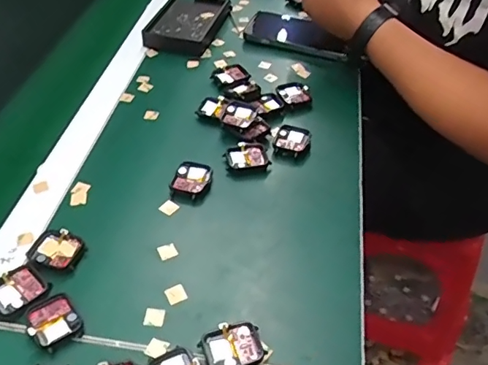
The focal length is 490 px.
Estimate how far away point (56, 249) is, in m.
0.440
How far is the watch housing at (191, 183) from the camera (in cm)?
51.2
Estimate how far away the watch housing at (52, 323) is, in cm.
39.5
